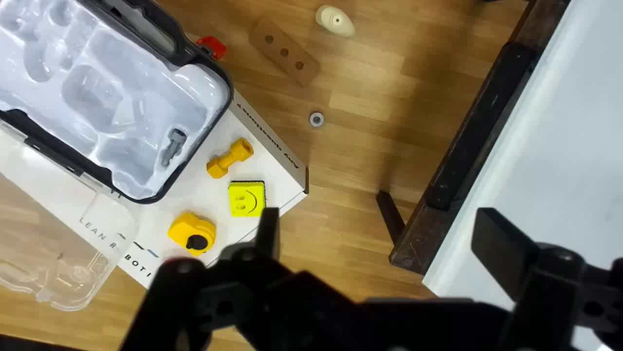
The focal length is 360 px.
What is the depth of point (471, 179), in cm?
41.7
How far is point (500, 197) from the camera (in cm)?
41.2
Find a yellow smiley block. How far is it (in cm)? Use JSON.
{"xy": [247, 199], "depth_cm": 52.4}
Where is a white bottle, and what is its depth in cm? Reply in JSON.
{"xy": [336, 22], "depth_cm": 47.3}
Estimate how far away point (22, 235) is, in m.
0.698
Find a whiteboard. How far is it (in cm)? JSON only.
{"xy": [549, 146], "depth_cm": 39.4}
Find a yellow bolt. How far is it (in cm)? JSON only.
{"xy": [230, 158], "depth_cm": 50.4}
